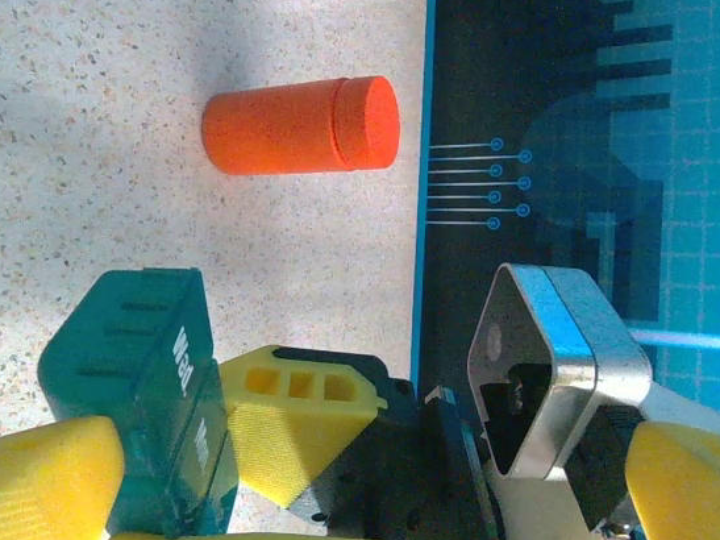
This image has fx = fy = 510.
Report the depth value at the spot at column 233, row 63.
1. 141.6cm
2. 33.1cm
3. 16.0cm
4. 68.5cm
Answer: 2
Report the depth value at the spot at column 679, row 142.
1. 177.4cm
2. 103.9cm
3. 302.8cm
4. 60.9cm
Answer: 4
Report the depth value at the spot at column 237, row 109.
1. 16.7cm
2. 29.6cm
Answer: 2
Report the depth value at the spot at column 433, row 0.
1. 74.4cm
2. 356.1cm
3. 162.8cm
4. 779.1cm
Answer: 1
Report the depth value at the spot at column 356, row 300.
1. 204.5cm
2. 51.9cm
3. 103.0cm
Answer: 2
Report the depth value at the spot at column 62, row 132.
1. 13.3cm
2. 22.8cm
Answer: 2
